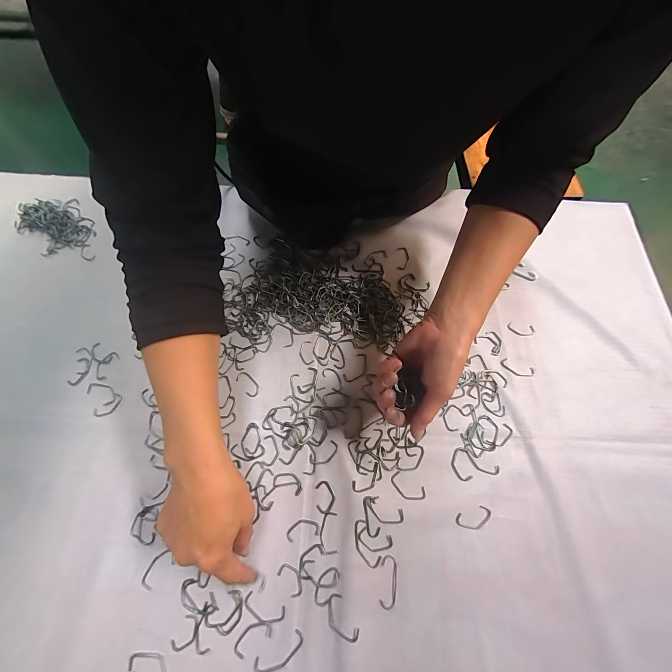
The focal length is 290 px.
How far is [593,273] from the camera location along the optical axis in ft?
1.462

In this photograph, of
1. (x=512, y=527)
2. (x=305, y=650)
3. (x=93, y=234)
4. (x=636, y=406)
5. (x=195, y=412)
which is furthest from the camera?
(x=93, y=234)

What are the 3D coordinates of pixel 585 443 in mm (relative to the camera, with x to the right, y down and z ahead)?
(297, 128, 347)

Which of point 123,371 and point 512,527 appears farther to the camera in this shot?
point 123,371

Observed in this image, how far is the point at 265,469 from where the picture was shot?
333 millimetres

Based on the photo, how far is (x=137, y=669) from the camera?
0.877ft

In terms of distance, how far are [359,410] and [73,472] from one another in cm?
33.2

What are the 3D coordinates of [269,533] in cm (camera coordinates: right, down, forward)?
(-7.0, 20.9, 30.9)

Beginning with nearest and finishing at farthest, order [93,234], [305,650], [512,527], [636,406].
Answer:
[305,650], [512,527], [636,406], [93,234]

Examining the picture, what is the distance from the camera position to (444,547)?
302 mm

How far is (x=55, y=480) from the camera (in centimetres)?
32.5

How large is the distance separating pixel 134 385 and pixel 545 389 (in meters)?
0.518

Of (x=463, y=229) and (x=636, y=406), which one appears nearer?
(x=463, y=229)

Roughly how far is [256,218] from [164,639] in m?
0.506

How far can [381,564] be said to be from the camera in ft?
0.979

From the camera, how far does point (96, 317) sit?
0.404m

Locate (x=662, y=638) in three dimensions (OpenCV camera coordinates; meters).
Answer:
(0.309, 0.286, 0.276)

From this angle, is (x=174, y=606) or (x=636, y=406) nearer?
(x=174, y=606)

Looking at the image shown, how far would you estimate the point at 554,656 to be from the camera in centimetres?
27.0

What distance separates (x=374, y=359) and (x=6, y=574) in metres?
0.441

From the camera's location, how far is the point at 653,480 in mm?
334

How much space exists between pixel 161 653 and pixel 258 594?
96mm

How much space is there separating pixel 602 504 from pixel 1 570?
626mm
